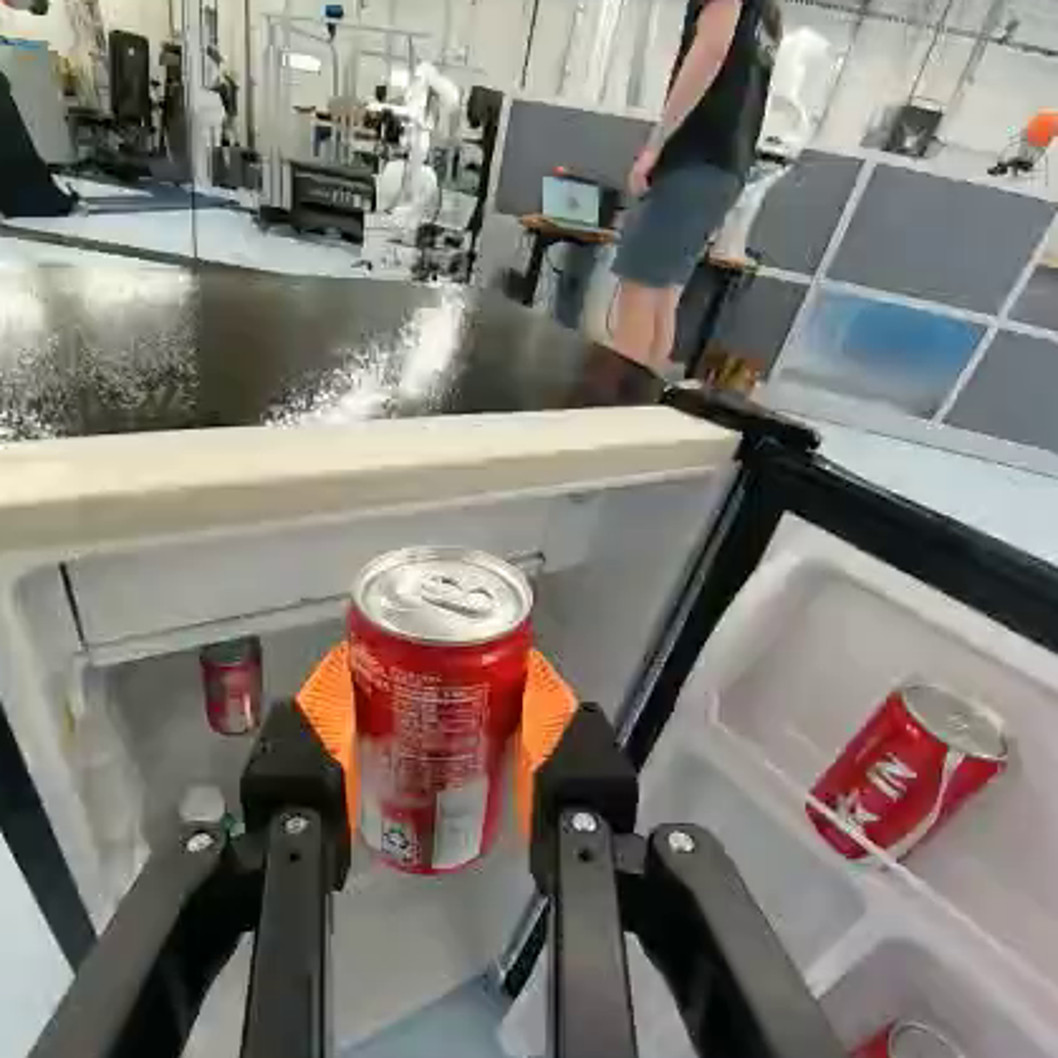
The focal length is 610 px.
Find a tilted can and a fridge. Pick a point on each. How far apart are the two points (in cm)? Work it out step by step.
Tilted can: pixel (912, 771), depth ≈ 30.9 cm
Fridge: pixel (299, 481), depth ≈ 26.5 cm
Difference across the image ≈ 33.4 cm
Depth difference = 30.9 - 26.5 = 4.4 cm
Total distance = sqrt(difference across the image^2 + depth difference^2) = sqrt(33.4^2 + 4.4^2) = 33.7 cm
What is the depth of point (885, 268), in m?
2.96
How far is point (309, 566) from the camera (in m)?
0.38
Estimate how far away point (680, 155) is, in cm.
163.7
